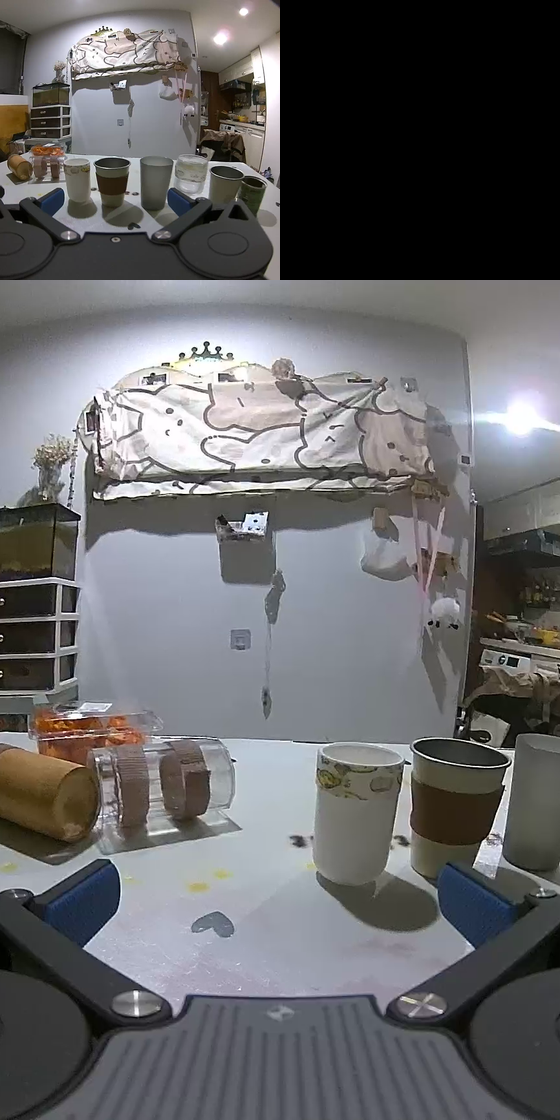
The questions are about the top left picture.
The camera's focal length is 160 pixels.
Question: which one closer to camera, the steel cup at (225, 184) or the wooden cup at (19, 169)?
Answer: the steel cup

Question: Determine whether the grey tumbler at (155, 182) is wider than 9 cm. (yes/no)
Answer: no

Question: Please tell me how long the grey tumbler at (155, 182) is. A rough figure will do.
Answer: approximately 13 cm

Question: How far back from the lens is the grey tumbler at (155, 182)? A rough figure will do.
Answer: approximately 32 cm

